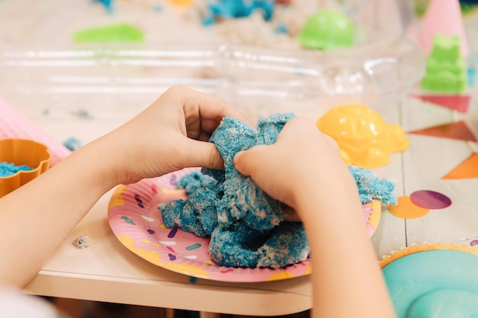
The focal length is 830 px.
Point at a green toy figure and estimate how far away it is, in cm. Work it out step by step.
Pixel: (445, 66)
Opposite edges: (444, 92), (446, 36)
Span in pixels = √((446 - 444)² + (92 - 36)²) = 56 px
Real span ≈ 5.7 cm
Distance from the camera = focal length × real span / span in pixels = 830 × 5.7 / 56 = 84.5 cm
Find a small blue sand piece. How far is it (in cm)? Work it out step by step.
Pixel: (373, 186)
Opposite edges: (348, 168), (396, 203)
Span in pixels = √((396 - 348)² + (203 - 168)²) = 59 px
Real span ≈ 4.3 cm
Distance from the camera = focal length × real span / span in pixels = 830 × 4.3 / 59 = 60.5 cm
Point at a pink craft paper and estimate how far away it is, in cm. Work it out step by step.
Pixel: (448, 101)
Opposite edges: (412, 95), (469, 104)
Span in pixels = √((469 - 412)² + (104 - 95)²) = 58 px
Real span ≈ 5.5 cm
Distance from the camera = focal length × real span / span in pixels = 830 × 5.5 / 58 = 78.7 cm
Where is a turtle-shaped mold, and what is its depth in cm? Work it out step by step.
Pixel: (363, 135)
Opposite edges: (321, 117), (402, 150)
Span in pixels = √((402 - 321)² + (150 - 117)²) = 87 px
Real span ≈ 7.2 cm
Distance from the camera = focal length × real span / span in pixels = 830 × 7.2 / 87 = 68.7 cm
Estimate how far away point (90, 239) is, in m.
0.580
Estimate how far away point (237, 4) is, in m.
1.062
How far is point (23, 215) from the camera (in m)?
0.550
